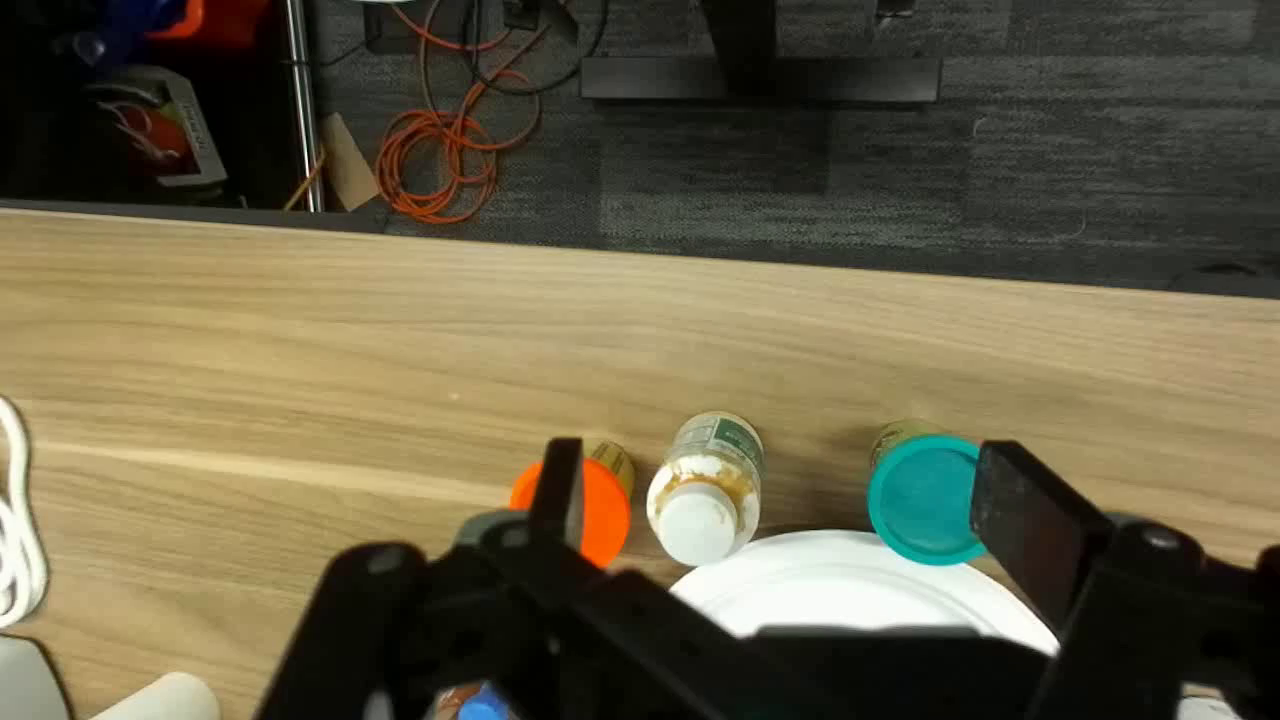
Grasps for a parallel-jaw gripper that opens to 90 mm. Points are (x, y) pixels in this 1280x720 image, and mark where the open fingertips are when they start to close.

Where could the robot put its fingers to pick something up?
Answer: [[628, 467], [788, 514]]

